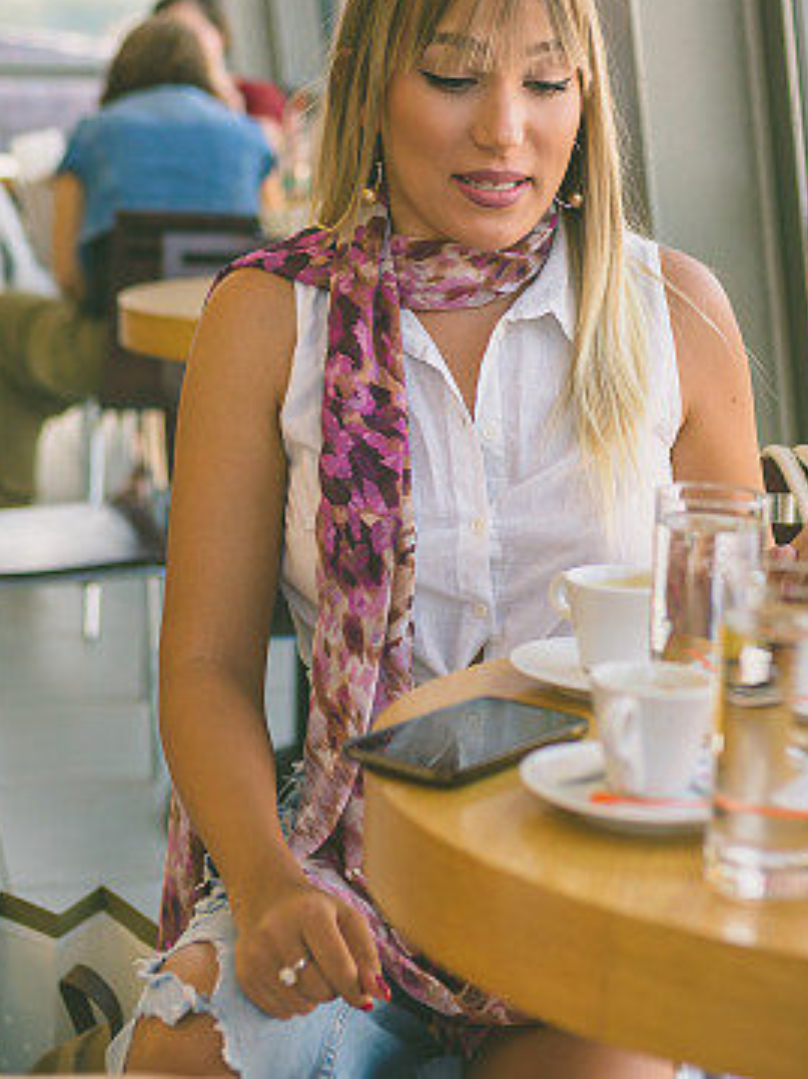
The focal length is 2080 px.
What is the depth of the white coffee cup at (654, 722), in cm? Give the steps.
Edge pixels: (651, 658), (651, 802)
True size ≈ 8.2 cm
Apparent size = 802 - 658 = 144 px
Depth = focal length * true size / apparent size = 2080 * 8.2 / 144 = 118.4 cm
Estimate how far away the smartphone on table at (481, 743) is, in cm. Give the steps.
Edge pixels: (372, 775), (573, 712)
True size ≈ 13.3 cm
Apparent size = sqrt((573 - 372)^2 + (775 - 712)^2) = 211 px
Depth = focal length * true size / apparent size = 2080 * 13.3 / 211 = 131.1 cm
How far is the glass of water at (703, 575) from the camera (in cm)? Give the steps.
Edge pixels: (717, 486), (704, 666)
True size ≈ 11.3 cm
Apparent size = sqrt((717 - 704)^2 + (666 - 486)^2) = 180 px
Depth = focal length * true size / apparent size = 2080 * 11.3 / 180 = 130.6 cm
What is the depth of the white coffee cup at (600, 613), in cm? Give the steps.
Edge pixels: (586, 565), (586, 675)
True size ≈ 7.5 cm
Apparent size = 675 - 565 = 110 px
Depth = focal length * true size / apparent size = 2080 * 7.5 / 110 = 141.8 cm
